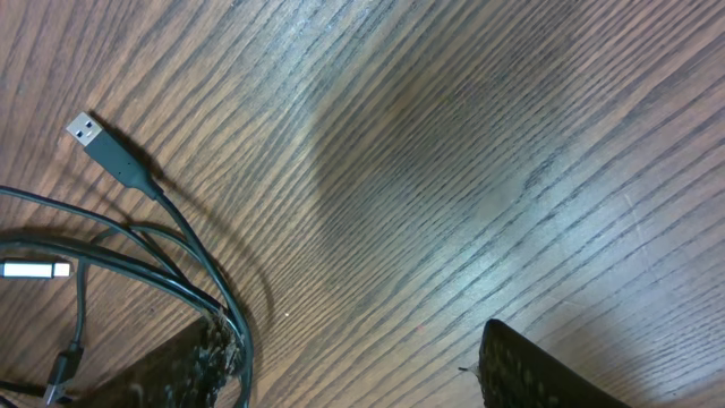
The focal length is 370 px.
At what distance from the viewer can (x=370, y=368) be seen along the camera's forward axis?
0.709 feet

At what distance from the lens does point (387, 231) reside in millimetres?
177

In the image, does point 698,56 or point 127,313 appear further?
point 127,313

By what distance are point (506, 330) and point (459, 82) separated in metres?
0.099

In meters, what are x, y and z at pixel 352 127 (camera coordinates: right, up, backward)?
(-0.003, 0.032, -0.158)

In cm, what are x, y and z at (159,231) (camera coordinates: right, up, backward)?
(-10.3, -1.5, -18.8)

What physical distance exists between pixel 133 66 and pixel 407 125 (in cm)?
12.1

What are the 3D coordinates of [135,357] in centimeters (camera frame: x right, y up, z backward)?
(-14.4, -10.0, -23.4)

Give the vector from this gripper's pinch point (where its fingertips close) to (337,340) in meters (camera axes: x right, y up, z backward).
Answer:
(-0.013, -0.044, -0.115)

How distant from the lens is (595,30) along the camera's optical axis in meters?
0.133

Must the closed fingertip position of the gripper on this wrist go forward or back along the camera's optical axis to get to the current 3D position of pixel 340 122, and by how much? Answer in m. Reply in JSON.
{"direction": "forward", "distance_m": 0.063}

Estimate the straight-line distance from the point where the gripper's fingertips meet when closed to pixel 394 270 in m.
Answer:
0.093

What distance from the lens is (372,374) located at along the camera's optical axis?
0.715 feet

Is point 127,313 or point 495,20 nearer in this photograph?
point 495,20

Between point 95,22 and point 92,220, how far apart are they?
0.328 ft

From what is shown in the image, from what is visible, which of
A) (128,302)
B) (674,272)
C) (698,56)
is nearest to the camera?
(698,56)

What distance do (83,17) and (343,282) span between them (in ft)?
0.541

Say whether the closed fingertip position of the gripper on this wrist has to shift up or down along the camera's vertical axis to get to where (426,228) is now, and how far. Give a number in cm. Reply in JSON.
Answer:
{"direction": "up", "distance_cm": 2.2}

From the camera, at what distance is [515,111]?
148mm

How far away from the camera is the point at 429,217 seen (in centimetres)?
17.2

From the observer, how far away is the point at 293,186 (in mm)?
173

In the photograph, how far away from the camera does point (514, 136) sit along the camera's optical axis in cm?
15.3

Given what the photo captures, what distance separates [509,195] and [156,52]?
0.164m

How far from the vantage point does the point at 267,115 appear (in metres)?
0.160

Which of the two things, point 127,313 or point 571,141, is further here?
point 127,313

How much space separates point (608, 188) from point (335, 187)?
0.391ft

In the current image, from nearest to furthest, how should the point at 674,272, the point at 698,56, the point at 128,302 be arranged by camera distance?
the point at 698,56, the point at 674,272, the point at 128,302
